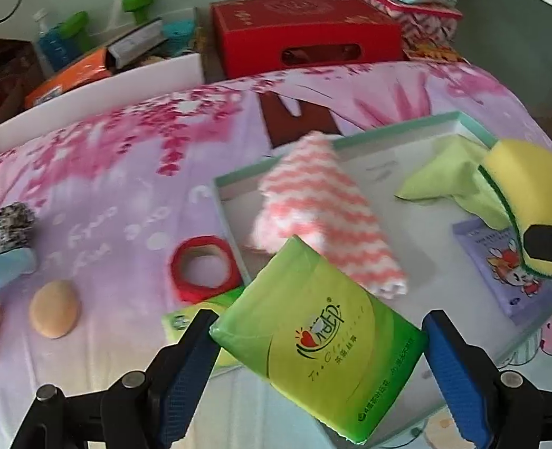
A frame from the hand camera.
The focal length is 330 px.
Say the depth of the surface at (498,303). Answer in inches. About 8.2 in from the camera.
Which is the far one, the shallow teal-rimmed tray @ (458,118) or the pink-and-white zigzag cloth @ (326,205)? The shallow teal-rimmed tray is the farther one.
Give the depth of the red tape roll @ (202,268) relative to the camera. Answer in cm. Maybe 25.0 cm.
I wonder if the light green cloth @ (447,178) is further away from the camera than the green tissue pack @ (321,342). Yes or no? yes
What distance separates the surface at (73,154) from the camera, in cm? It's 34.8 cm away.
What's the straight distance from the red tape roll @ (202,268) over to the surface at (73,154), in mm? Straight line: 256 mm.
